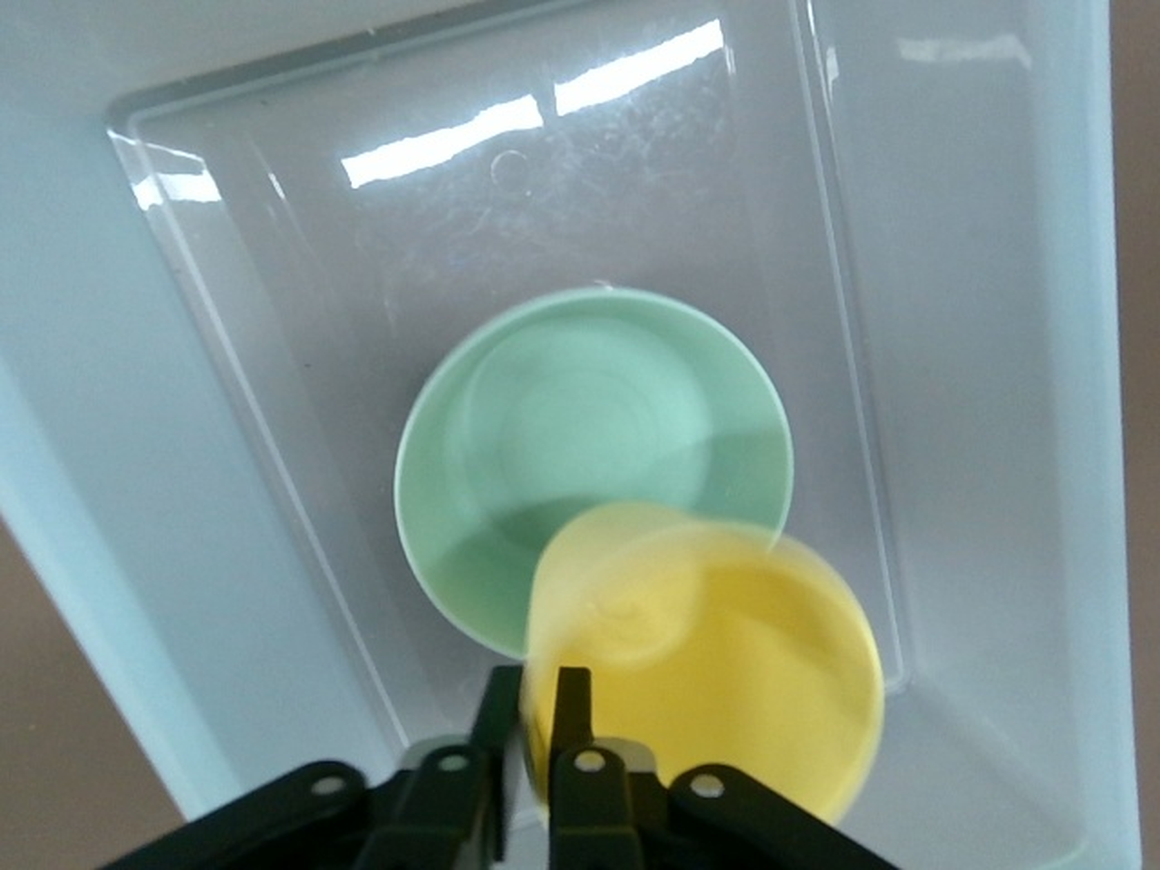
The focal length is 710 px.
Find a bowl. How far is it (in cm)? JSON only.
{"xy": [582, 472], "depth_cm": 26.0}
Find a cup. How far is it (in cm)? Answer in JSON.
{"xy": [725, 669], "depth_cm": 19.9}
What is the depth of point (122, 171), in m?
0.211
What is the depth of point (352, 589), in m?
0.260
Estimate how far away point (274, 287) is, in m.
0.228
